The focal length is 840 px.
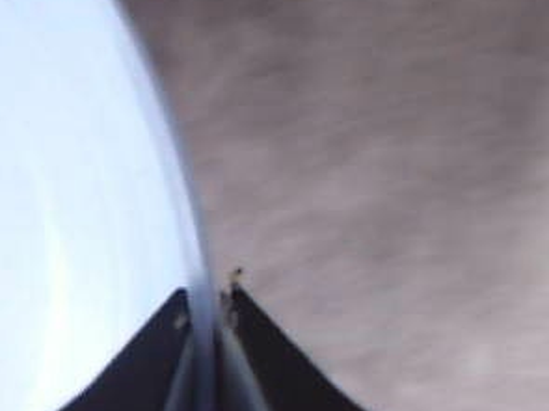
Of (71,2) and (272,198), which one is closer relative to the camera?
(71,2)

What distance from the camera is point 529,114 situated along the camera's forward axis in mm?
205

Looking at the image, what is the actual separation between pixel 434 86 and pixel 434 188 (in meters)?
0.026

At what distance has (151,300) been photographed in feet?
0.500

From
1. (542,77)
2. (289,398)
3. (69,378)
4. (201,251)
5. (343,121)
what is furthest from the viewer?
(343,121)

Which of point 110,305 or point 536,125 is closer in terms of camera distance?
point 110,305

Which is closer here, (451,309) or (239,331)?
(239,331)

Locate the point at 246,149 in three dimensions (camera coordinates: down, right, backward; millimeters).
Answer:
(-16, -8, -237)

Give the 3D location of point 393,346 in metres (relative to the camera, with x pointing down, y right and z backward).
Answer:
(0.037, 0.031, -0.227)

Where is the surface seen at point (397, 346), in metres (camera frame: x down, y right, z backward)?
(0.037, 0.032, -0.227)

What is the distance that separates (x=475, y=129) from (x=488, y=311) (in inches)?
1.79

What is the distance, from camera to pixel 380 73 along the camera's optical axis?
218 mm

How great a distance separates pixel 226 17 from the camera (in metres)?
0.235

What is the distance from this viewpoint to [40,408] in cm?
16.7

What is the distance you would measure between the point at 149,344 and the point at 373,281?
0.126 meters

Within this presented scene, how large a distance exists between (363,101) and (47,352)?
105mm

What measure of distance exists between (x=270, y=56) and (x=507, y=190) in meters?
0.072

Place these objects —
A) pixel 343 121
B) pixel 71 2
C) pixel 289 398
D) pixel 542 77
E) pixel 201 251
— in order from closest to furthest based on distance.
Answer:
1. pixel 289 398
2. pixel 201 251
3. pixel 71 2
4. pixel 542 77
5. pixel 343 121

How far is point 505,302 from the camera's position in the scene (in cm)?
21.3

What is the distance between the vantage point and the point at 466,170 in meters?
0.213

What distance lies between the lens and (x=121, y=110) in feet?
0.480

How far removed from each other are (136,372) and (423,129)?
0.438ft

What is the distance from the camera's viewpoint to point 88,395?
0.311 ft
